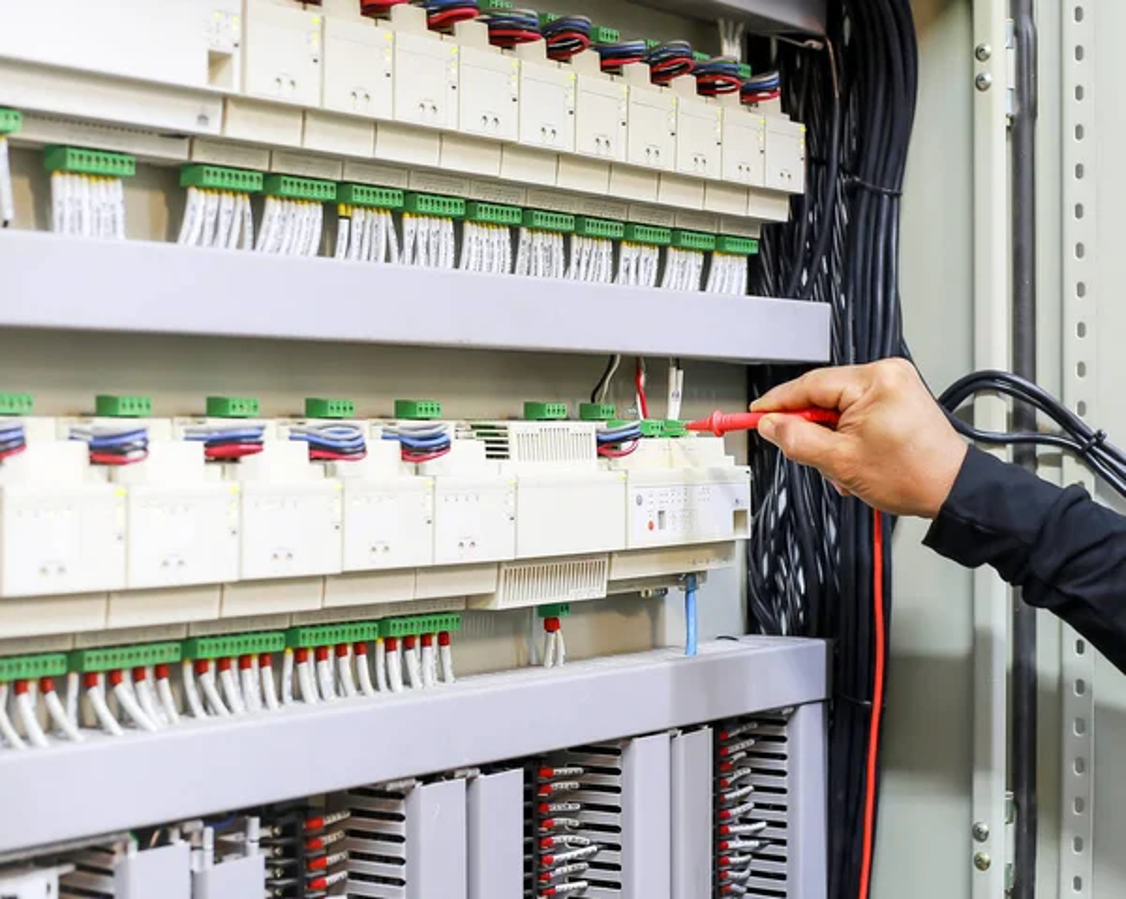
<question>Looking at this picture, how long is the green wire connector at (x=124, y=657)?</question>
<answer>~0.06 m</answer>
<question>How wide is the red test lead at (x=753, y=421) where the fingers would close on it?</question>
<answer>~0.01 m</answer>
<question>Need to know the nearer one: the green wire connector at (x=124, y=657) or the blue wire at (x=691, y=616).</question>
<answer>the green wire connector</answer>
